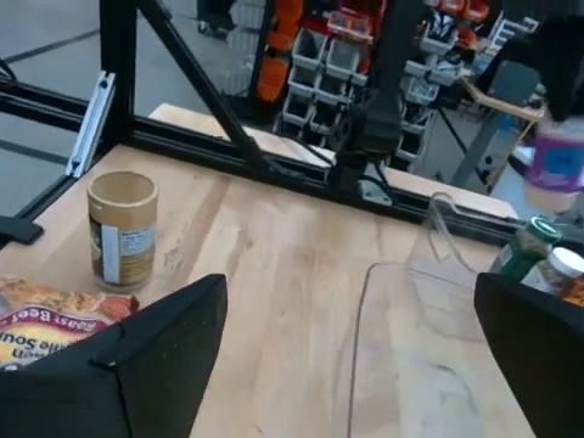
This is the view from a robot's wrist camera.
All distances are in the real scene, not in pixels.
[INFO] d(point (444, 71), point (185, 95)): 1662 mm
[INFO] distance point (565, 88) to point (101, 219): 401 mm
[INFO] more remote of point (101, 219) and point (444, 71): Point (444, 71)
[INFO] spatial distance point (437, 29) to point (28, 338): 2125 mm
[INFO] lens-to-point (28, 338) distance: 294 mm
